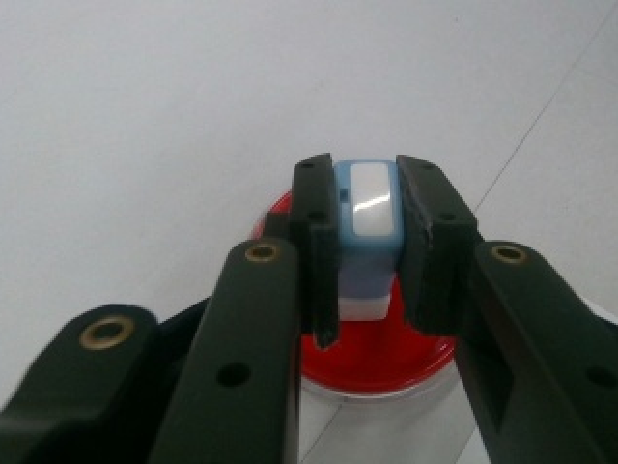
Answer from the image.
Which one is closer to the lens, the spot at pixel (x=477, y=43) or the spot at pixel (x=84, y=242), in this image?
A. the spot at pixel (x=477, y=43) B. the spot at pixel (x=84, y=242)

B

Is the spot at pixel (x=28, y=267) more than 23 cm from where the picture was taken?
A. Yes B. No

B

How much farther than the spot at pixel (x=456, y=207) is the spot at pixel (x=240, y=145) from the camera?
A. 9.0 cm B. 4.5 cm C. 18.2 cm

A

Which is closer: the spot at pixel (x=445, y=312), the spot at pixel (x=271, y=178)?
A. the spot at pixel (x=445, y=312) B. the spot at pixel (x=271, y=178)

A

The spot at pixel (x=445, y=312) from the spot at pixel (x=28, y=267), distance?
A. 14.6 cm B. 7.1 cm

A

